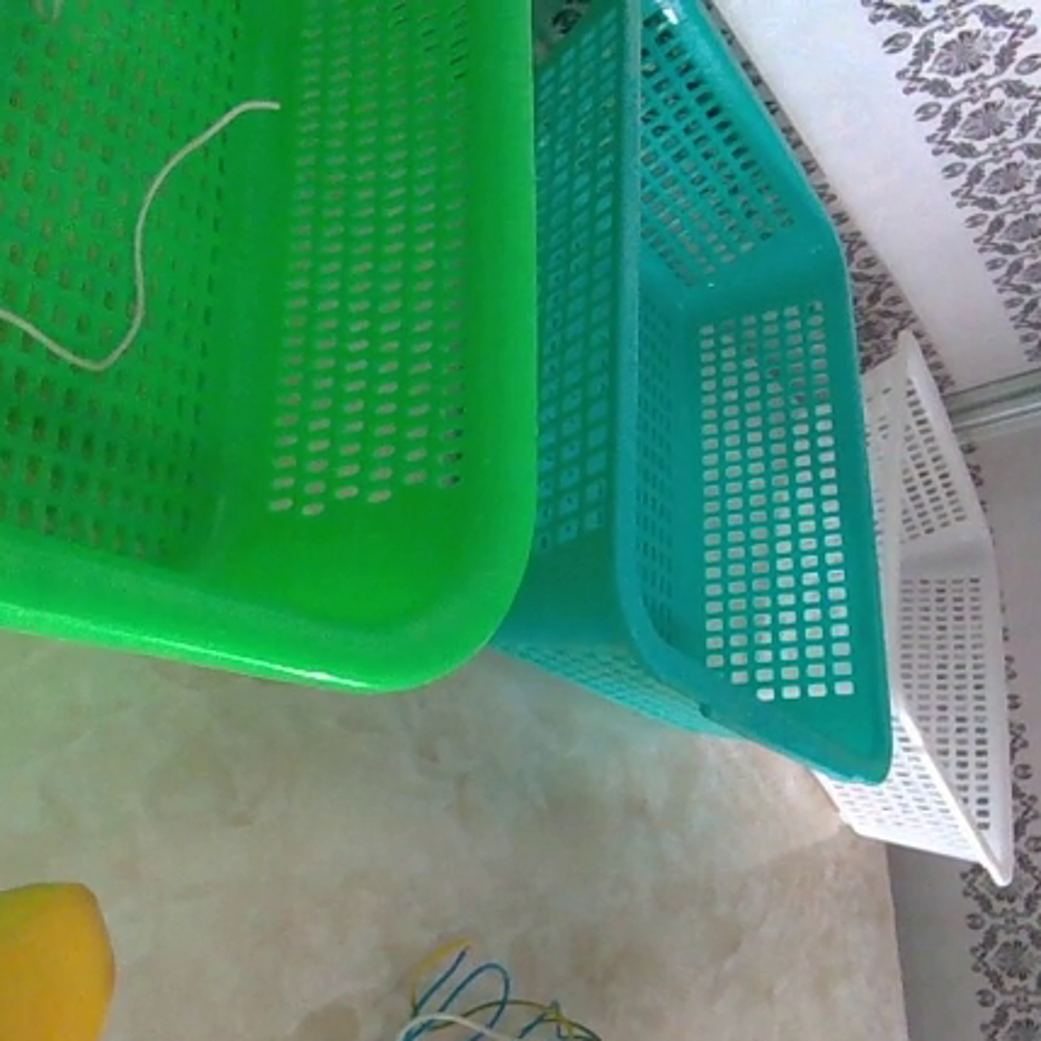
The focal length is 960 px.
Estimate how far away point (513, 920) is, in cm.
38.0
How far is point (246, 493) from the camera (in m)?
0.297
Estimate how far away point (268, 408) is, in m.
0.305
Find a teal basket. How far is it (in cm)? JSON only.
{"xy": [702, 576], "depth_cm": 54.9}
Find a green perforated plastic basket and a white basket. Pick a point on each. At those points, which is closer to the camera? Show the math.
Green perforated plastic basket: at (287, 491), depth ≈ 29.3 cm
White basket: at (945, 801), depth ≈ 59.4 cm
Comparison: 29.3 < 59.4
Closer to the camera: green perforated plastic basket
